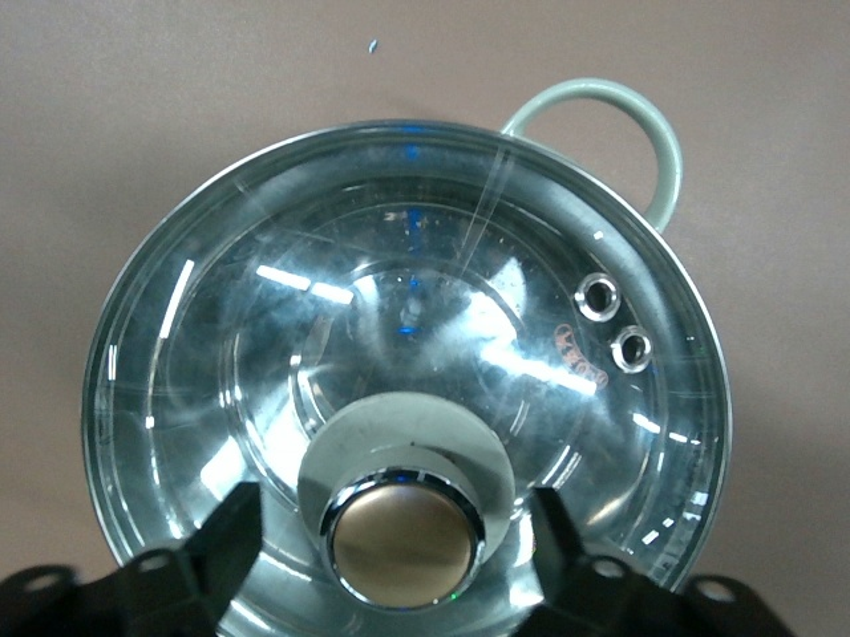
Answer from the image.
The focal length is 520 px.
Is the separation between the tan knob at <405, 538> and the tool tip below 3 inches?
Yes
